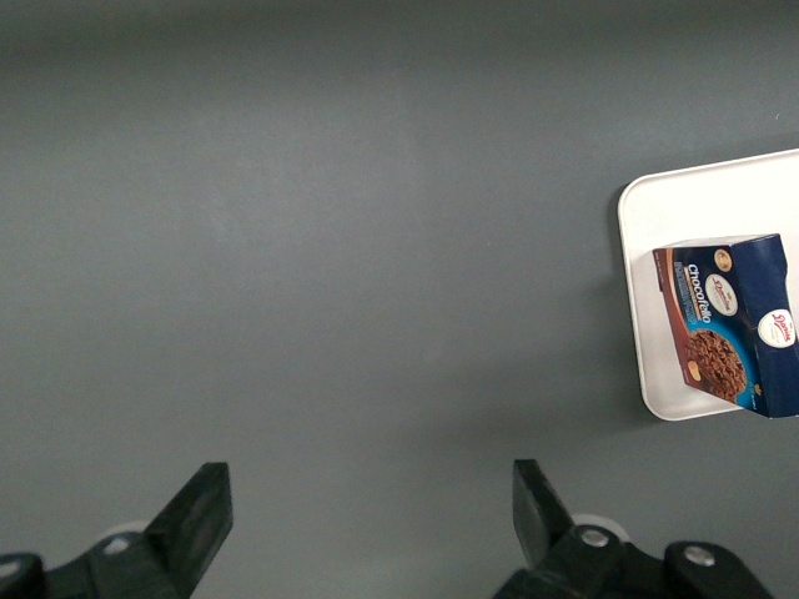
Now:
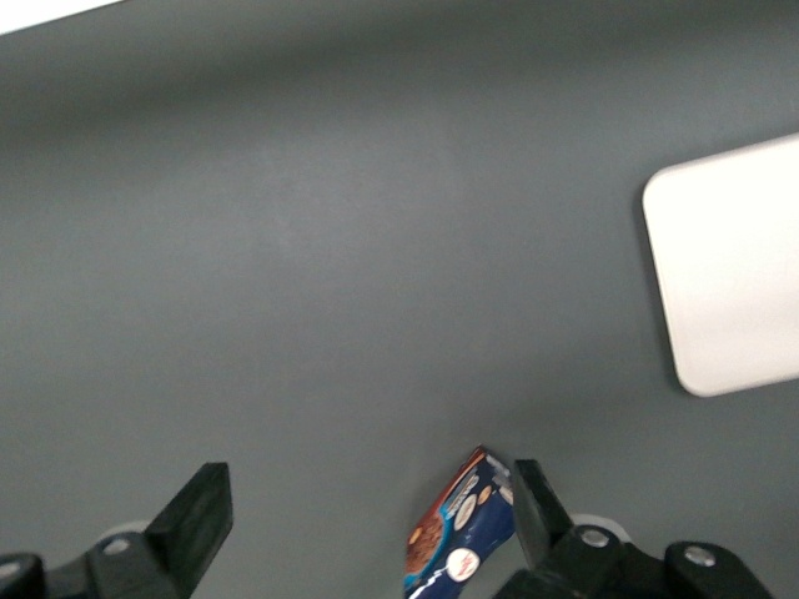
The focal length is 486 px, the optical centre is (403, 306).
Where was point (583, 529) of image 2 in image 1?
on the gripper
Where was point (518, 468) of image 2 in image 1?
on the gripper
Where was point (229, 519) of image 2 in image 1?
on the gripper
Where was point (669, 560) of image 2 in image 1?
on the gripper
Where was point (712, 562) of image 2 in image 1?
on the gripper
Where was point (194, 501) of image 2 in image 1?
on the gripper
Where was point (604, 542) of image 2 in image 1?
on the gripper
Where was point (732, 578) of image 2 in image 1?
on the gripper
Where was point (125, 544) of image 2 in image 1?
on the gripper
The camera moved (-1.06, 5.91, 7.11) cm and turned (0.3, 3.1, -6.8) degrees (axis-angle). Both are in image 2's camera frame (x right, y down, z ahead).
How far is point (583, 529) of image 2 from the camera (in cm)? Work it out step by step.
In image 1: it moves with the camera, so can't triangulate
Depth by eye: about 10.6 cm
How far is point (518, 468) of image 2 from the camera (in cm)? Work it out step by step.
In image 1: it moves with the camera, so can't triangulate
Depth by eye: about 14.0 cm
